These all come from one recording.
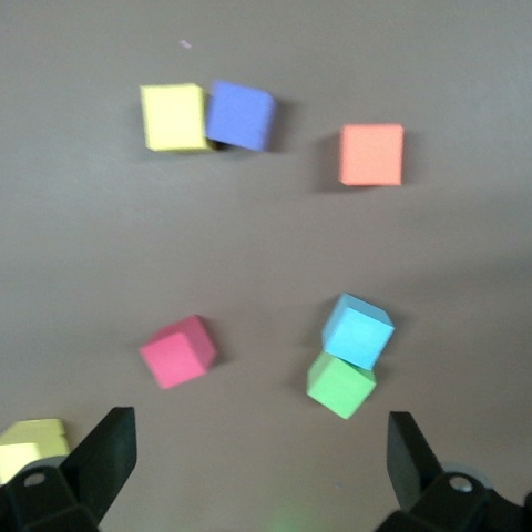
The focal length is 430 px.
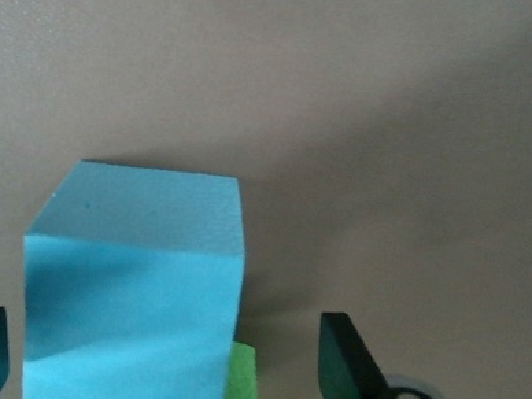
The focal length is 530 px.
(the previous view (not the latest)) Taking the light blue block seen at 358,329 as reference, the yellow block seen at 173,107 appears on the left side in the photo.
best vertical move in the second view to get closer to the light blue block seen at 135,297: up
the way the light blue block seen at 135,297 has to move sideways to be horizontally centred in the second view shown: right.
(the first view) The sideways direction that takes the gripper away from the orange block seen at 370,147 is left.
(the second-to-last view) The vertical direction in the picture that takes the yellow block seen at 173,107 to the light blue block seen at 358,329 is down.
